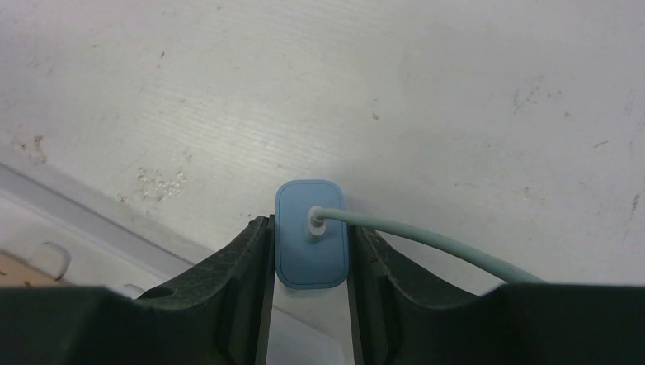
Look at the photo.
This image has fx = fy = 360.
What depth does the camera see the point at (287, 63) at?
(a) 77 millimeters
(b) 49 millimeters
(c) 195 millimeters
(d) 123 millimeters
c
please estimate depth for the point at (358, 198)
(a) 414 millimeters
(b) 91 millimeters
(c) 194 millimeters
c
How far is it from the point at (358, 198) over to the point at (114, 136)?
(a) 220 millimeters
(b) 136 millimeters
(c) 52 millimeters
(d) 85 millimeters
b
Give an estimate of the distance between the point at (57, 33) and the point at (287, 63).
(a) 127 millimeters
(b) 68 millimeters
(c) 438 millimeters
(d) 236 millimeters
a
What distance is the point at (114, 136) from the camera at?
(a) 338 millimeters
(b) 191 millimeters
b
